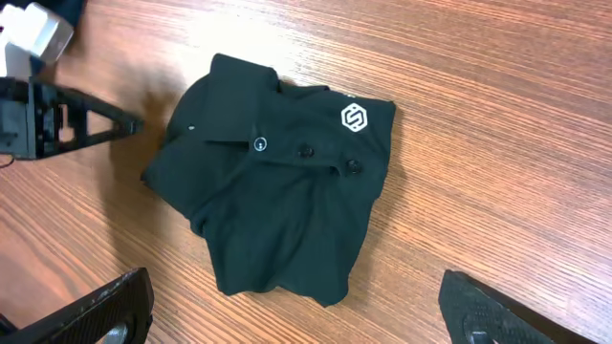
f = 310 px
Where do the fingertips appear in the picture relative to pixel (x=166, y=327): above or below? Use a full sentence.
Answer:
In the picture, the fingertips are above pixel (x=166, y=327).
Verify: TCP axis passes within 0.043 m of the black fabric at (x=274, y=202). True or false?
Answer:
false
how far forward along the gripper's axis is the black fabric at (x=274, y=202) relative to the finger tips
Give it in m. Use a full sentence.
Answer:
The forward distance from the fingertips along the approach axis to the black fabric at (x=274, y=202) is 0.174 m.
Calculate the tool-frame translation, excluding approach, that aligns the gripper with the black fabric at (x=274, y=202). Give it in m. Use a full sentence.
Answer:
Aligning the claw with the black fabric at (x=274, y=202) in the gripper frame takes 0.027 m left and 0.072 m down.
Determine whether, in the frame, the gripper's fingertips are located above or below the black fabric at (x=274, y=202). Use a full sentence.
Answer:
The gripper's fingertips appear below the black fabric at (x=274, y=202) in the frame.
